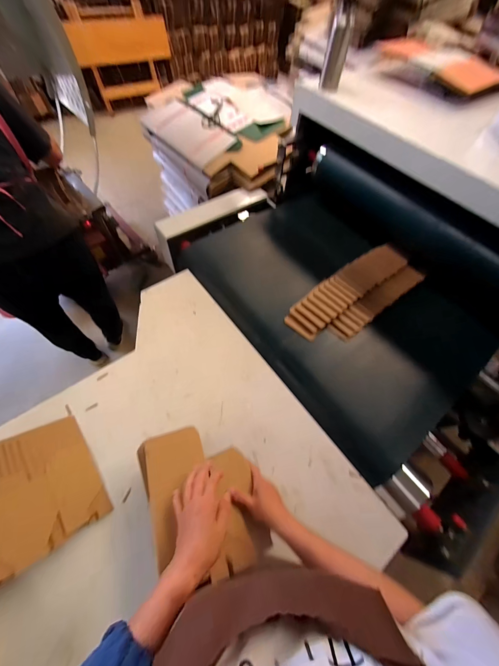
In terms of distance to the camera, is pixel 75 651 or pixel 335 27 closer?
pixel 75 651

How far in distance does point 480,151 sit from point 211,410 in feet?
4.39

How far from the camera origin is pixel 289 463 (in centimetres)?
65.2

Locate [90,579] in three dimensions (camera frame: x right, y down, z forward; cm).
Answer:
(-34.2, 52.8, 53.6)

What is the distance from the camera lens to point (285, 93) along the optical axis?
64.29 inches

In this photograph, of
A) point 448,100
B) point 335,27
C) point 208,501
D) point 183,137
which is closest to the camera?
point 208,501

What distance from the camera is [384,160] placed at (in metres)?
0.93

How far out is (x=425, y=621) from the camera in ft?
0.96

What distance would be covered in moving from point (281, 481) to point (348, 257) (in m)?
1.01

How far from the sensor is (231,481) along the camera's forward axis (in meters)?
0.53

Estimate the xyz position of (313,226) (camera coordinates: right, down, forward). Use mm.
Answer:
(309, -513, 1198)

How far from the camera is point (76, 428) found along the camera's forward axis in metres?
0.66

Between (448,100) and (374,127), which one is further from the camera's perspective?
(448,100)

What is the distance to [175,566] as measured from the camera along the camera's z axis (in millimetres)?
359

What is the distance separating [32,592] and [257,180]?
1527 mm

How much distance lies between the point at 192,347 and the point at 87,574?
0.57m

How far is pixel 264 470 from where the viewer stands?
25.20 inches

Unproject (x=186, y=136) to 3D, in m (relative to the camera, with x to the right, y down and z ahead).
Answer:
(-0.326, -1.022, 1.299)

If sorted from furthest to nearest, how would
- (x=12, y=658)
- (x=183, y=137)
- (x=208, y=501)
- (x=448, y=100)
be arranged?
(x=183, y=137) > (x=448, y=100) > (x=12, y=658) > (x=208, y=501)

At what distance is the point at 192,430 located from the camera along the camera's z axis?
56.6 cm

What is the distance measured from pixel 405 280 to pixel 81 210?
154.0 cm

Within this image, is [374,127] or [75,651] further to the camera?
[374,127]

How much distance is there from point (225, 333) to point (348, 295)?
445 millimetres
